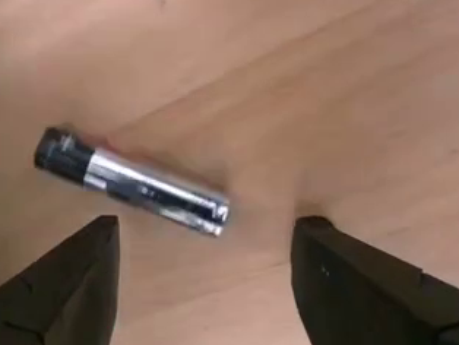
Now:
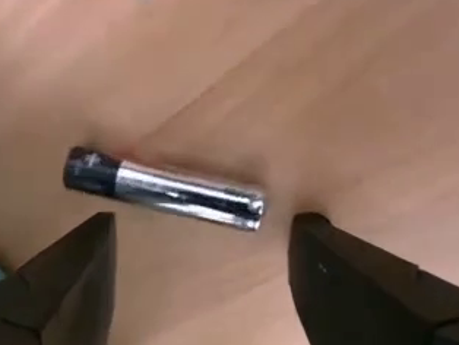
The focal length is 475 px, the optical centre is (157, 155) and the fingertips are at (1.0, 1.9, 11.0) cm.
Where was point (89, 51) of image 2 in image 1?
[89, 29]
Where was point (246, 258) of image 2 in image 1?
[201, 262]
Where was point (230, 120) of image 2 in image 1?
[213, 123]
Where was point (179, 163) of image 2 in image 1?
[155, 158]
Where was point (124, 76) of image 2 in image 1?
[119, 61]
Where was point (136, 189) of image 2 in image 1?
[106, 178]
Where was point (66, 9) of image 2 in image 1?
out of view
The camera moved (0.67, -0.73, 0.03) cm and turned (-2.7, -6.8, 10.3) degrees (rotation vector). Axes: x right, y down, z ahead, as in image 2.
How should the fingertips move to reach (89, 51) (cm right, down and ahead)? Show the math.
Match in image 1: (89, 29)
Lens distortion: small
Without the rotation = (89, 29) rotated by (2.7, 6.8, -10.3) degrees = (122, 16)
Parallax in y = 16 - 51 = -35 px
Pixels from centre = 16 - 155 = -139 px
Depth = (focal length * move down - pixels from centre * move ahead) / parallax = (475 * (-0.73) - (-139) * 0.03) / (-35) = (-346.75 - (-4.17)) / (-35) = -342.58 / (-35) = 9.8 cm
Right of the camera = (x - centre x) * depth / focal length = (89 - 157) * 9.8 / 475 = -1.4 cm
Down from the camera = (y - centre y) * depth / focal length = (51 - 155) * 9.8 / 475 = -2.1 cm
From the fingertips = (right, down, depth) - fingertips = (-1.4, -2.1, 9.8) - (1.0, 1.9, 11.0) = (-2.4, -4.0, -1.2) cm
If I closed now, would that point be between the fingertips? no
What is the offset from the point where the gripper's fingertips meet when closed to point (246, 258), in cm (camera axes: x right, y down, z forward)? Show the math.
Match in image 1: (201, 262)
Lens distortion: small
Without the rotation = (201, 262) rotated by (2.7, 6.8, -10.3) degrees = (275, 226)
Parallax in y = 226 - 258 = -32 px
Pixels from centre = 226 - 155 = 71 px
Depth = (focal length * move down - pixels from centre * move ahead) / parallax = (475 * (-0.73) - 71 * 0.03) / (-32) = (-346.75 - 2.13) / (-32) = -348.88 / (-32) = 10.9 cm
Right of the camera = (x - centre x) * depth / focal length = (246 - 157) * 10.9 / 475 = 2.0 cm
Down from the camera = (y - centre y) * depth / focal length = (258 - 155) * 10.9 / 475 = 2.4 cm
From the fingertips = (right, down, depth) - fingertips = (2.0, 2.4, 10.9) - (1.0, 1.9, 11.0) = (1.0, 0.5, -0.1) cm
If I closed now, would that point be between the fingertips? yes
